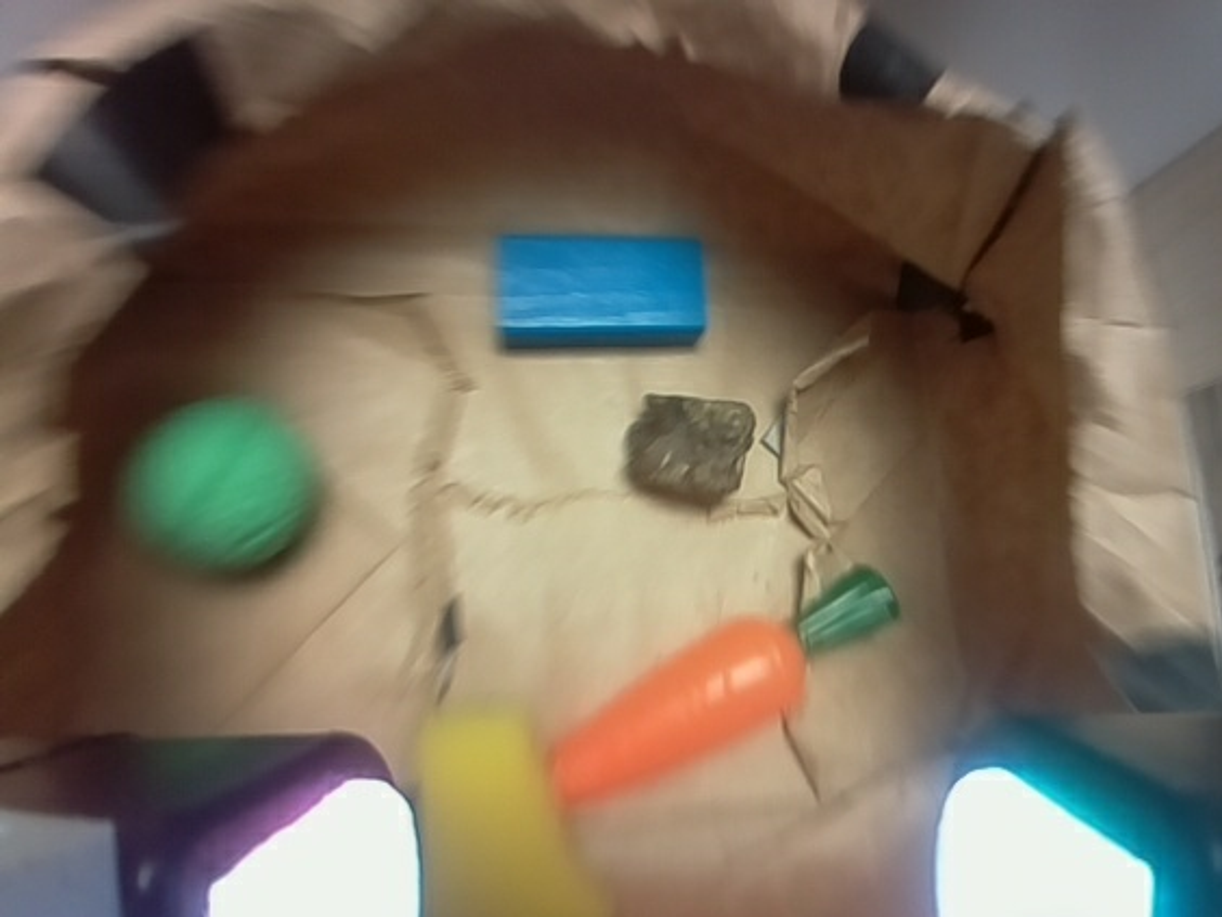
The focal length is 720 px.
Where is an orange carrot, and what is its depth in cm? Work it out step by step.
Position in the image: (683, 707)
Endpoints: (553, 785), (801, 643)
Apparent size = sqrt((801 - 553)^2 + (785 - 643)^2) = 286 px
Actual size ≈ 7.8 cm
Distance from the camera = focal length * actual size / apparent size = 720 * 7.8 / 286 = 19.6 cm
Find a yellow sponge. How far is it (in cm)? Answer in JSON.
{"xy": [503, 824], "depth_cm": 17.5}
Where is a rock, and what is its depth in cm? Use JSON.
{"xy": [690, 445], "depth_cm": 20.3}
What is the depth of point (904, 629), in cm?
22.1
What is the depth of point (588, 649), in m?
0.20
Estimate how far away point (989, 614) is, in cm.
20.8
